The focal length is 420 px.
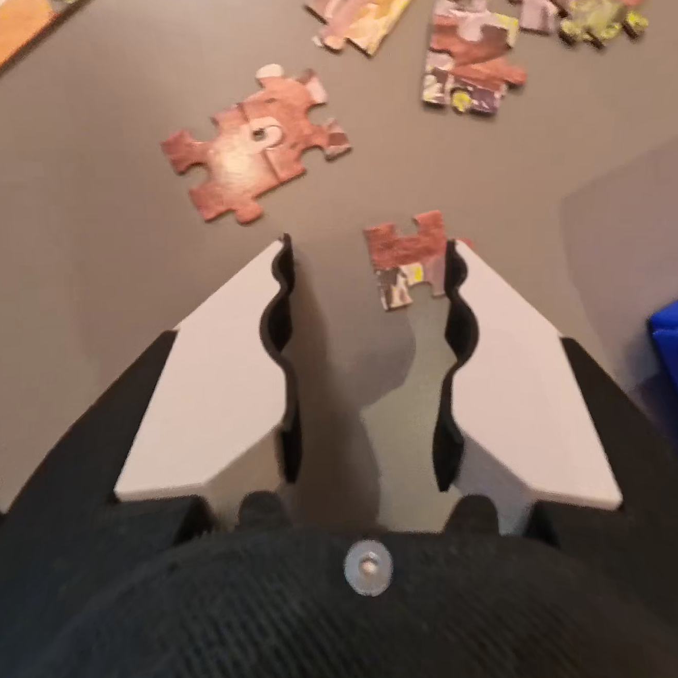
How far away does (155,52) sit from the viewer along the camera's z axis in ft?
0.47

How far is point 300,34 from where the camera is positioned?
14.5 centimetres

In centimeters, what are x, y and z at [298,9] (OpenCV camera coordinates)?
(-1.6, -12.7, 14.4)

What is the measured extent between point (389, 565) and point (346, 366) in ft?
0.38

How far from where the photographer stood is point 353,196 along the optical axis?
0.16m

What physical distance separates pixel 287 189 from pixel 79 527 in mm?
125

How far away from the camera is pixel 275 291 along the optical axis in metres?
0.10

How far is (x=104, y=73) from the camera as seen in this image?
0.15 metres

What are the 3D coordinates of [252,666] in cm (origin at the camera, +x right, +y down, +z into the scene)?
(-0.8, 3.2, 4.9)

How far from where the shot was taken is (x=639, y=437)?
0.227ft

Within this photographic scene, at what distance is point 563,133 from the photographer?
15.5 centimetres

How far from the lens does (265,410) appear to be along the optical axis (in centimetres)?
7.8

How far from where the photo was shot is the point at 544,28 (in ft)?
0.48

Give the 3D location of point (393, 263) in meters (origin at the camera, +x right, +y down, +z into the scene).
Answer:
(0.022, -0.031, 0.162)
